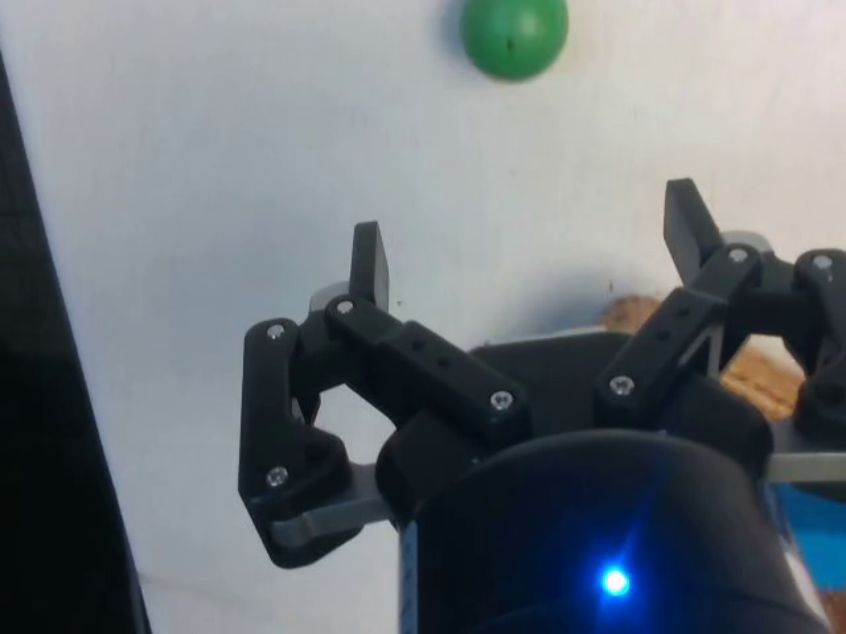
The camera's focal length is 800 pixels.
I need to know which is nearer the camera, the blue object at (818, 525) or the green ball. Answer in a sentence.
In the depth comparison of the blue object at (818, 525) and the green ball, the closer one is the green ball.
